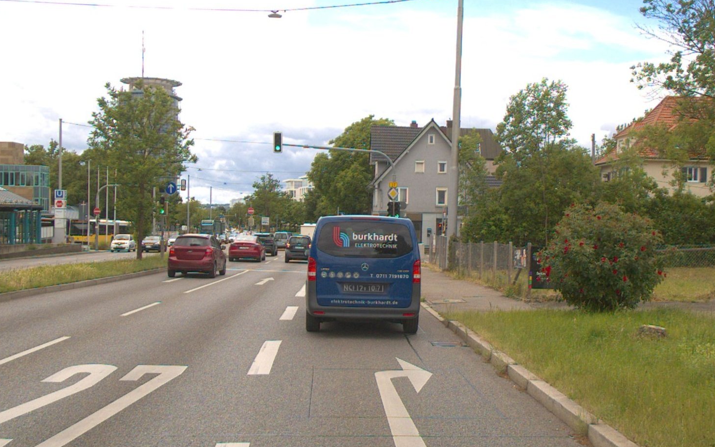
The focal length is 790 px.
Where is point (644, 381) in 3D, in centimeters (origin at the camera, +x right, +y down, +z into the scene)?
(252, 132, 690)

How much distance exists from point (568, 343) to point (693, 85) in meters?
32.6

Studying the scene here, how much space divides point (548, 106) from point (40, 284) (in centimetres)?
2028

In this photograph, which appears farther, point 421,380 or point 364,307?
point 364,307

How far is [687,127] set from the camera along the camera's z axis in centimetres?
3747

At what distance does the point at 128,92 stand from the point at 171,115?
6.85 ft

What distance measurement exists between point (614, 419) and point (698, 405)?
731 mm

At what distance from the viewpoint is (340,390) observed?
8.01m

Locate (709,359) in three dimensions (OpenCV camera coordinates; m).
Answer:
(3.57, 1.32, 7.97)

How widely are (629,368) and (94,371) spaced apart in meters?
5.72

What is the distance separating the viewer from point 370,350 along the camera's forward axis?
1098 cm

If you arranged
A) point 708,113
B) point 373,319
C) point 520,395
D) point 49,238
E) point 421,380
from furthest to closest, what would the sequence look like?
1. point 49,238
2. point 708,113
3. point 373,319
4. point 421,380
5. point 520,395

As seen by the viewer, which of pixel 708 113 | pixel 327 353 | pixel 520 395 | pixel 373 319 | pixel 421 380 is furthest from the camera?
pixel 708 113

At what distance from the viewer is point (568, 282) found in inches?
508

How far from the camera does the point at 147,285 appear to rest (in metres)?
23.7

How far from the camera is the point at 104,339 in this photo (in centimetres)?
1158

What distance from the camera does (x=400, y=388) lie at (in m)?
8.21

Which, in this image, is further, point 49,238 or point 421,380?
point 49,238

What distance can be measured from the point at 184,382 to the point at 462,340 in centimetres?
542

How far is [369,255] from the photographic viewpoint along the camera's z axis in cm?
1197

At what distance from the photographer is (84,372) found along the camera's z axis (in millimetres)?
8779

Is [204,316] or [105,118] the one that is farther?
[105,118]

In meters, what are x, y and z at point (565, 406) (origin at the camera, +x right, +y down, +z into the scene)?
(1.85, 1.55, 7.00)
